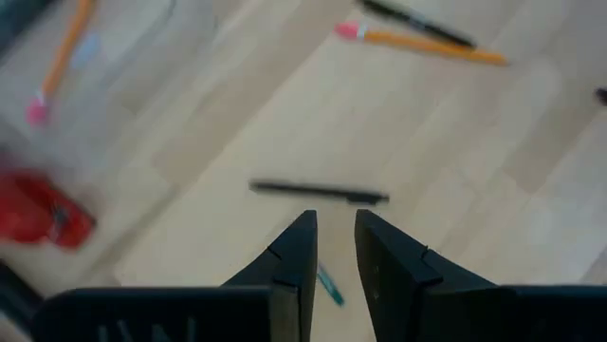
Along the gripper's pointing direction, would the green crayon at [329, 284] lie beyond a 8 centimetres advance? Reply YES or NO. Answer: YES
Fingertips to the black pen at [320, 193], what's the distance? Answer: around 20.8 centimetres
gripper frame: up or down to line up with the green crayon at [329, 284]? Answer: down
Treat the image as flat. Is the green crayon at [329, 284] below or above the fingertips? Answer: below
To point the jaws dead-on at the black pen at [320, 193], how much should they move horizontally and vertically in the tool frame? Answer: right: 0.4 centimetres / down: 7.2 centimetres
